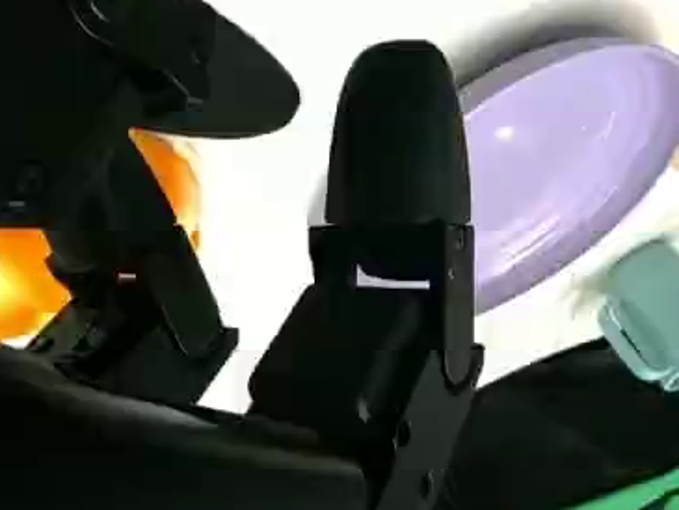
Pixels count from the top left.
<question>Depth reading at the spot at (479, 49)? Use a full sentence.</question>
<answer>The depth of the spot at (479, 49) is 28.7 cm.</answer>
<question>Camera distance of the spot at (529, 246)? Use a full sentence.</question>
<answer>By my estimate, the spot at (529, 246) is 42.4 cm from the camera.</answer>
<question>what depth is the spot at (296, 62) at
Use a full sentence.</question>
<answer>Seen from the camera, the spot at (296, 62) lies at a depth of 25.2 cm.</answer>
<question>depth from camera for the spot at (657, 62)
Use a full sentence.</question>
<answer>The image puts the spot at (657, 62) at a depth of 30.6 cm.</answer>
<question>Please give distance of the spot at (296, 62) from the spot at (213, 211). Use a full sentence.</question>
<answer>The spot at (213, 211) lies at a distance from the spot at (296, 62) of about 7.3 cm.</answer>
<question>Based on this photo, what's the distance between the spot at (213, 209) and the spot at (315, 136)? Use a full sentence.</question>
<answer>A straight line from the spot at (213, 209) to the spot at (315, 136) would be 5.0 cm long.</answer>
